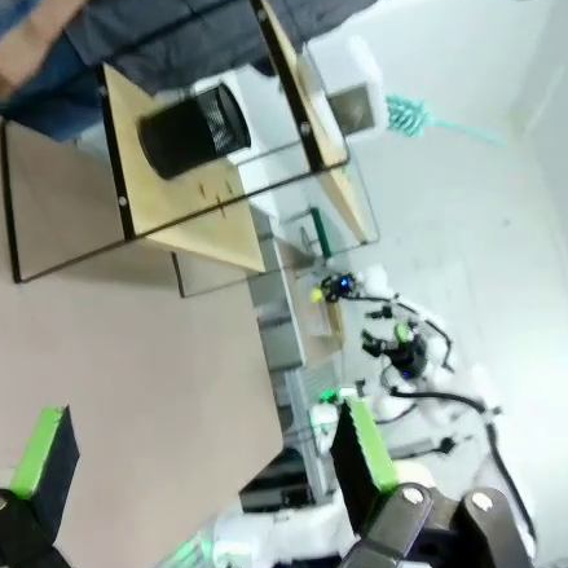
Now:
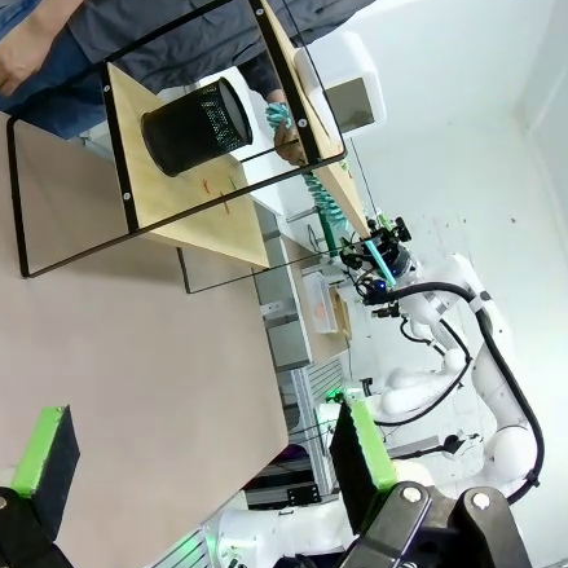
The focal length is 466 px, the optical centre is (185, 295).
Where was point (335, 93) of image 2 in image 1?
[337, 98]
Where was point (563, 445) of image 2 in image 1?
[556, 447]
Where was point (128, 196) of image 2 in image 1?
[124, 200]
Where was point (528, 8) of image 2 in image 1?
[524, 10]
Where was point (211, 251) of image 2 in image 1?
[207, 256]
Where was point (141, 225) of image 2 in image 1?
[138, 231]
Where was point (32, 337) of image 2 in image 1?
[26, 343]
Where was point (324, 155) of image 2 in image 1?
[327, 162]
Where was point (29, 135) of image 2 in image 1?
[21, 136]
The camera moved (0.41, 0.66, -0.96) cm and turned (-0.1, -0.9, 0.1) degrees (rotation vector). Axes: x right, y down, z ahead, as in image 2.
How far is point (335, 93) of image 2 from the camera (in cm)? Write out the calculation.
In image 1: (337, 98)
Lens distortion: too large to triangulate
Depth by eye ≈ 41.7 cm
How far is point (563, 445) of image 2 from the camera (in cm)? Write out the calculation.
In image 1: (556, 447)
Lens distortion: too large to triangulate
Depth by eye ≈ 308.8 cm
